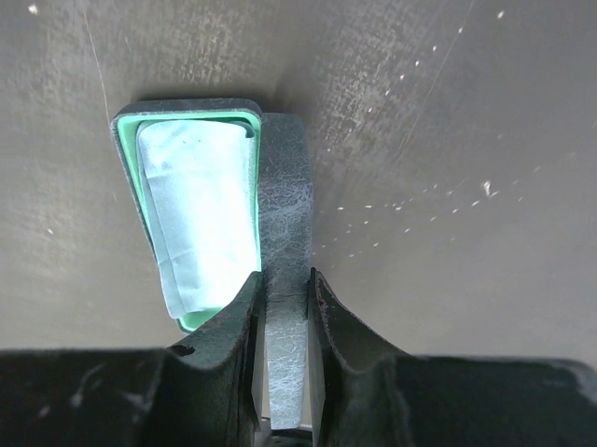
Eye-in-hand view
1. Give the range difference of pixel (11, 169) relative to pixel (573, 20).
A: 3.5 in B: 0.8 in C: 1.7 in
C
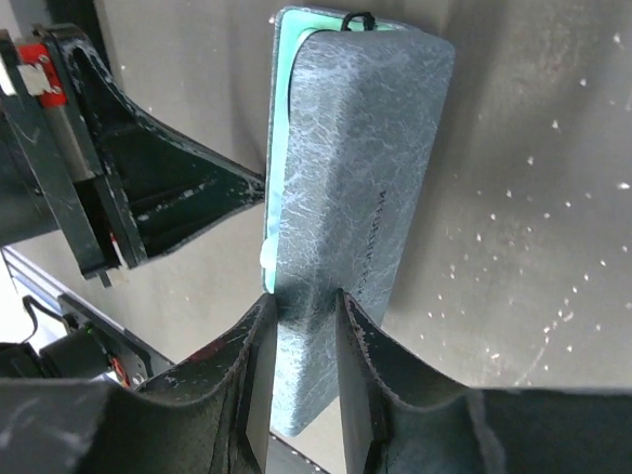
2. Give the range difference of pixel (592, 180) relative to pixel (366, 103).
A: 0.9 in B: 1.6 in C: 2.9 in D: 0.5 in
B
